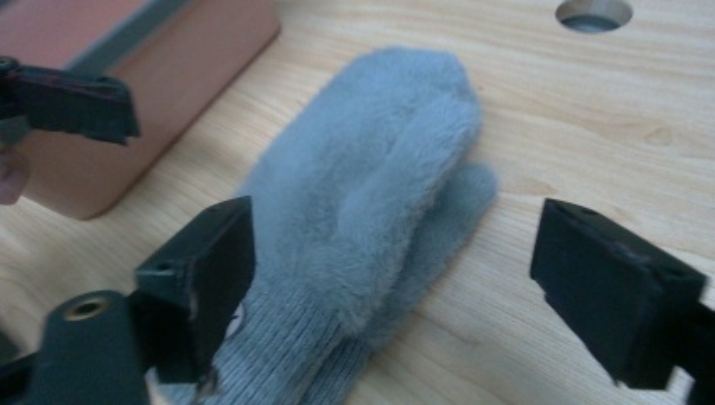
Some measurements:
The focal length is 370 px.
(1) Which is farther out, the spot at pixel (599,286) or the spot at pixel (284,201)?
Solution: the spot at pixel (284,201)
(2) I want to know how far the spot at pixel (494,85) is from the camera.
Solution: around 25.2 cm
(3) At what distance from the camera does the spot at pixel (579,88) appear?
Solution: around 23.6 cm
